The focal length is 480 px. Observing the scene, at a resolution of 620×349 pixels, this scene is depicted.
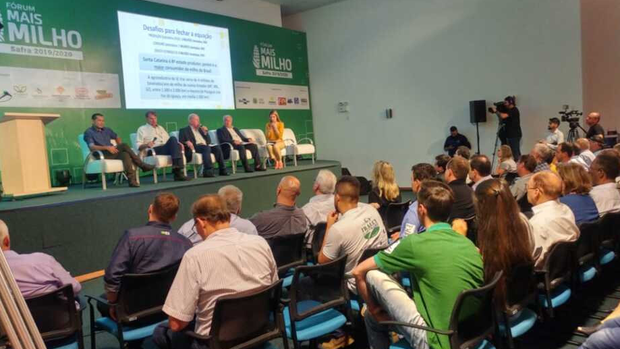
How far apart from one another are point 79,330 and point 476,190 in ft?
6.40

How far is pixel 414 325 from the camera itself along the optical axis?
5.93ft

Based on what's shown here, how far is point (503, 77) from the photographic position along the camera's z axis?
9.31 meters

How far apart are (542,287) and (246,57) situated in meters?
8.89

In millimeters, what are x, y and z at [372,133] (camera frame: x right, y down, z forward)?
(1459, -955, 11236)

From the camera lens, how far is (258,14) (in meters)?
11.0

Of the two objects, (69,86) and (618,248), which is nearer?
(618,248)

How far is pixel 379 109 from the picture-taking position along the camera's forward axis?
1104cm

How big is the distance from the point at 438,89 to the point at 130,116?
20.0ft

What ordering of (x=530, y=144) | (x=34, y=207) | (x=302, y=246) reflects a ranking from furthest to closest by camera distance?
(x=530, y=144)
(x=34, y=207)
(x=302, y=246)

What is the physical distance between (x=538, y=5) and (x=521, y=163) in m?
5.58

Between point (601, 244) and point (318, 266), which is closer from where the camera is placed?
point (318, 266)

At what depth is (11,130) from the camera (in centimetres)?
552

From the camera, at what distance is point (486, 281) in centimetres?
202

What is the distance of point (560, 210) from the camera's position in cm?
268

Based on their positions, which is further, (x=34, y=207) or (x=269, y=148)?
(x=269, y=148)

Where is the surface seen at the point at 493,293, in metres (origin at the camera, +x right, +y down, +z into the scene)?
(0.73, 0.47, 1.89)

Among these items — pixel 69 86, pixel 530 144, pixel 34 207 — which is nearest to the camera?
pixel 34 207

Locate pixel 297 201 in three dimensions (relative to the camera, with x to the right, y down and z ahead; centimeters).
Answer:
(-20, 46, 821)

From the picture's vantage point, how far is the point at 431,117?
10317mm

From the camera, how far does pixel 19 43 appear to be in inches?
285

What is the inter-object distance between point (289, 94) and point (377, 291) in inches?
388

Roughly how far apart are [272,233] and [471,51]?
7805 millimetres
